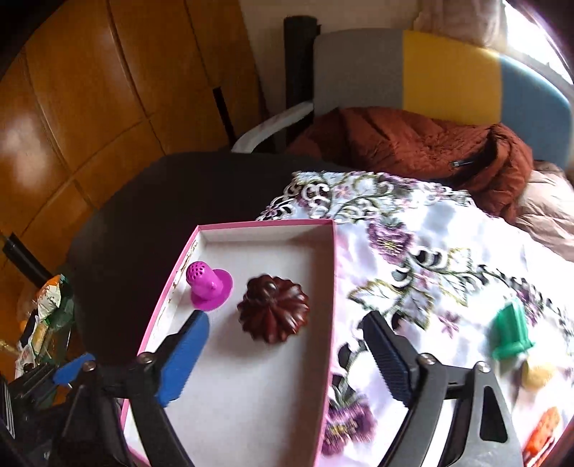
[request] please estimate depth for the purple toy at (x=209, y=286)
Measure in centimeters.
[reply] 22.5
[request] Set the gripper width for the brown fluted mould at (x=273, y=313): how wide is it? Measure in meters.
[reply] 0.062
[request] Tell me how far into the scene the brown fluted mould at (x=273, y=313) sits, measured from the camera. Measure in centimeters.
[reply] 17.9
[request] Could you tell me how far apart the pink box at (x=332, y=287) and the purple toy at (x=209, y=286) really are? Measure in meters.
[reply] 0.128
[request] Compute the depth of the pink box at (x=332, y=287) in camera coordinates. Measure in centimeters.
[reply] 19.3
